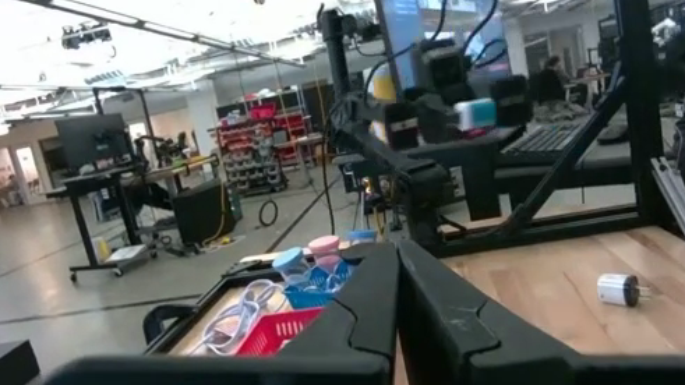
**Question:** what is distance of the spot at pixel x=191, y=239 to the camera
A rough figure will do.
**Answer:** Roughly 419 cm from the viewpoint.

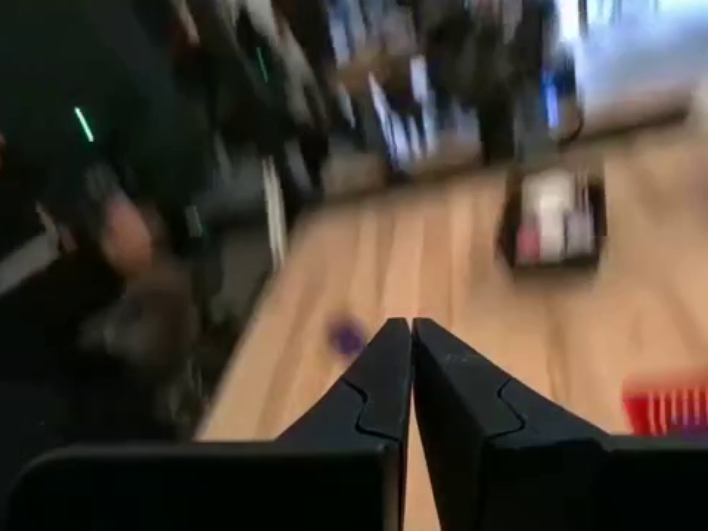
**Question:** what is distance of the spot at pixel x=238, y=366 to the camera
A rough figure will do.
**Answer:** Roughly 59 cm from the viewpoint.

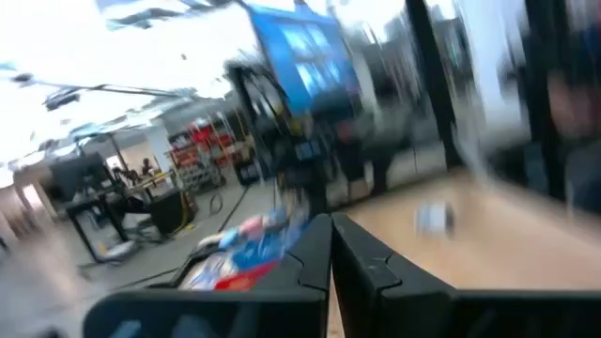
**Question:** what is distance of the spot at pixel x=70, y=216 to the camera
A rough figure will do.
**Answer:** Roughly 337 cm from the viewpoint.

